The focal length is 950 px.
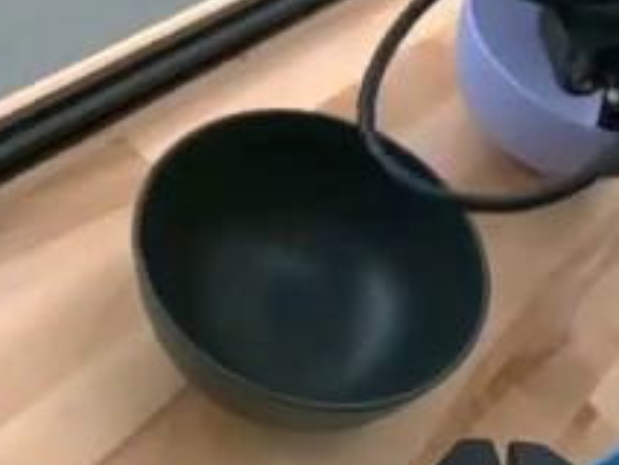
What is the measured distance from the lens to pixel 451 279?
0.418 m

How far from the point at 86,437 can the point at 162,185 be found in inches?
4.28

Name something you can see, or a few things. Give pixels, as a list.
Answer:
- lavender bowl (518, 74)

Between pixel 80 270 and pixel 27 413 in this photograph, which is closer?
pixel 27 413

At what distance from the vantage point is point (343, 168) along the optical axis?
446 millimetres

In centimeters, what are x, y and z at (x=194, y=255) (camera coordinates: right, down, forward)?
(-4.9, 1.1, 42.4)

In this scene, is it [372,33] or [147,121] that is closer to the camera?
[147,121]

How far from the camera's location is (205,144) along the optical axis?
41.4 cm

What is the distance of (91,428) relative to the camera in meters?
0.402

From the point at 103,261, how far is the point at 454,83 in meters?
0.254

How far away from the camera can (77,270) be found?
44.6 cm

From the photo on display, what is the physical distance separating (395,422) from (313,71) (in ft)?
0.739

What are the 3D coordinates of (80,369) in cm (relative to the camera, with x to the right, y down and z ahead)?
(-9.8, 6.0, 41.7)

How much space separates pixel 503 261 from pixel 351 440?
0.147 m

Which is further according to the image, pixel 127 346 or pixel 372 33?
pixel 372 33

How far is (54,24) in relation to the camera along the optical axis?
1727mm

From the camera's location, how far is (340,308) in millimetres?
446

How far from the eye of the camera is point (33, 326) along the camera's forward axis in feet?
1.393
